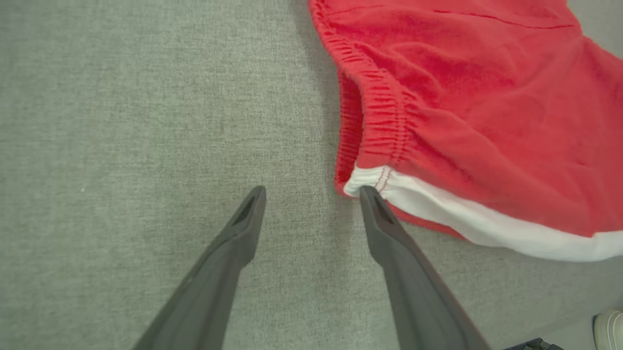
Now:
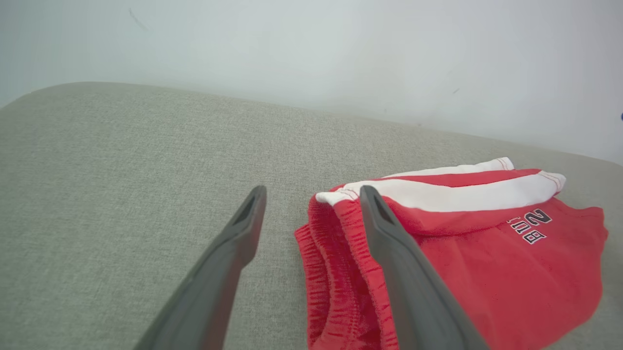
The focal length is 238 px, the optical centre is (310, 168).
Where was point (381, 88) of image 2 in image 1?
out of view
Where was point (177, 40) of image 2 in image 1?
out of view
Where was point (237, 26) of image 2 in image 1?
out of view
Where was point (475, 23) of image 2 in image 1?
out of view
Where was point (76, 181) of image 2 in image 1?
out of view
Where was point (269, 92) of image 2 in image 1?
out of view
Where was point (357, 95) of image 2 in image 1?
out of view
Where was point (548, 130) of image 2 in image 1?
out of view
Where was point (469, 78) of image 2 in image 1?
out of view
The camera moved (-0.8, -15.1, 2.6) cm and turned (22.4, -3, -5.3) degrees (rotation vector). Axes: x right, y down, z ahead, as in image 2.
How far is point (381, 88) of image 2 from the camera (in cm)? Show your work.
Match in image 1: out of view, so can't triangulate
Estimated depth ≈ 43.8 cm
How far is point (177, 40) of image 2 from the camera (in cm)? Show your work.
Match in image 1: out of view, so can't triangulate
Estimated depth ≈ 37.7 cm
